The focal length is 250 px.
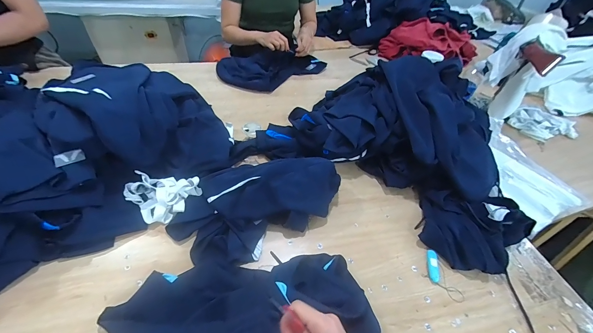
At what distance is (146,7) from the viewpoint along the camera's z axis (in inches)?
62.87

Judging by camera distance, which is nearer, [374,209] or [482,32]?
[374,209]

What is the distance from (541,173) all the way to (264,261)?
80.0 centimetres

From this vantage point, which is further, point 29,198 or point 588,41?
point 588,41

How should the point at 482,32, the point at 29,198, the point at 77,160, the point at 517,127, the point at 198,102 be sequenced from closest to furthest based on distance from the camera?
the point at 29,198 < the point at 77,160 < the point at 198,102 < the point at 517,127 < the point at 482,32

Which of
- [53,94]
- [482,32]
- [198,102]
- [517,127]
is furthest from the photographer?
[482,32]

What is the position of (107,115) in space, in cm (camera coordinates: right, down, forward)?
(-37.7, -10.1, 50.8)

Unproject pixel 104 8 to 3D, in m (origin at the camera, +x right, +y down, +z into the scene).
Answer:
(-1.167, -0.960, 1.549)

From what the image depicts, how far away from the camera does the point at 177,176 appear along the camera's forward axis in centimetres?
61.6

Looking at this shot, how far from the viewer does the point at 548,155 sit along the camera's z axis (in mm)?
957

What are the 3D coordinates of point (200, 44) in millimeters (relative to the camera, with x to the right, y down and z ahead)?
(-750, -949, 1988)

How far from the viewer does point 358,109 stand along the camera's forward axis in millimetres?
696

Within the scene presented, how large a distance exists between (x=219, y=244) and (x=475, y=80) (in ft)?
3.473

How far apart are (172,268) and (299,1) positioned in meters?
1.178

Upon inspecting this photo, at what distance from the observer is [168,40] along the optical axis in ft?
5.851

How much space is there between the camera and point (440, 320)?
46.6 cm

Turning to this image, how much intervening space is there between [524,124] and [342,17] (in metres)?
0.991

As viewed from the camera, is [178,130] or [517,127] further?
[517,127]

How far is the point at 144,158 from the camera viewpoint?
57.2 cm

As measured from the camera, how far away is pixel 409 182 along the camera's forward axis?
0.634m

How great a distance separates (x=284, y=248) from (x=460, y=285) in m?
0.362

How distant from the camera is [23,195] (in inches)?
18.71

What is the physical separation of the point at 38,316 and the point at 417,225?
2.472ft
